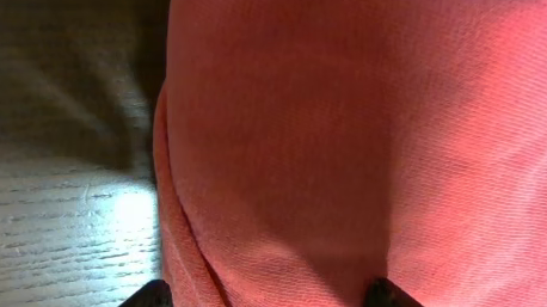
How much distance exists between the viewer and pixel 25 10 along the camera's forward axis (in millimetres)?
89

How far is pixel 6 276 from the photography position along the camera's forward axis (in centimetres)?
11.2

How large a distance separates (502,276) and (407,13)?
7.7 centimetres

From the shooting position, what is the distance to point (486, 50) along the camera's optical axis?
0.082m

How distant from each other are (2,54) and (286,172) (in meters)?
0.073

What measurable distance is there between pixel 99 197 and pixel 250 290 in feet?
0.175

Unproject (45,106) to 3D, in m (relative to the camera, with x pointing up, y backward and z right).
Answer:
(0.012, -0.098, -0.058)

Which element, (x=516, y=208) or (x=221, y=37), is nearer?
(x=221, y=37)

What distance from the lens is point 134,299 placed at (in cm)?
7.8

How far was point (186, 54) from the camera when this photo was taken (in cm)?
8.1

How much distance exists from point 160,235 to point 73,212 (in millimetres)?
27

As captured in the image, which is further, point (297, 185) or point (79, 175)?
point (79, 175)

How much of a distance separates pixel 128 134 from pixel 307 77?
0.055 meters

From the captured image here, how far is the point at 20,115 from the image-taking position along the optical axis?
0.097 meters

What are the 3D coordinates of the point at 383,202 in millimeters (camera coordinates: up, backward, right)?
(-11, -89, 25)

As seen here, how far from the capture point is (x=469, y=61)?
0.268 feet

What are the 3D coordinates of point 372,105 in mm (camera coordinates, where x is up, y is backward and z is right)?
(10, -83, 21)

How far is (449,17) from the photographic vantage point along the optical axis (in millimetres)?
79

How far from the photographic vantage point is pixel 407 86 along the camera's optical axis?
0.268 feet

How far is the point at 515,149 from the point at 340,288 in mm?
53
